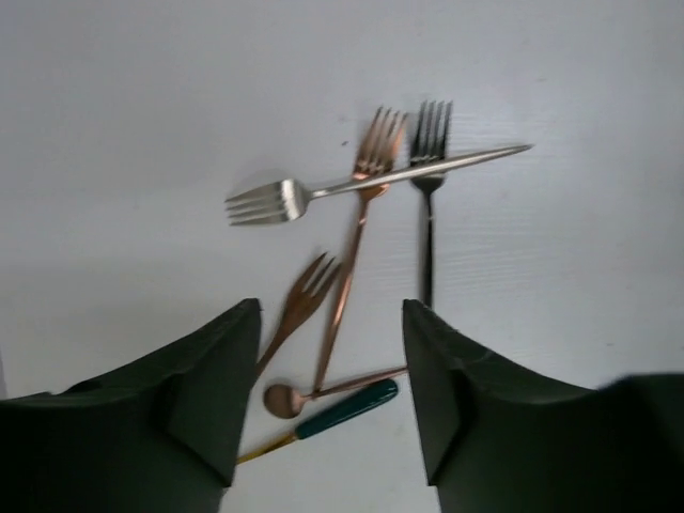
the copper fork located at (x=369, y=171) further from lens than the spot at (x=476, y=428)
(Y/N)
Y.
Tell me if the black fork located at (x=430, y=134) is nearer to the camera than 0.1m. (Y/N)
N.
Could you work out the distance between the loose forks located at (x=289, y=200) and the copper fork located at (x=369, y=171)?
60mm.
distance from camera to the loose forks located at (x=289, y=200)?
291mm.
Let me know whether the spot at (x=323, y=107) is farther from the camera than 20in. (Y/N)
N.
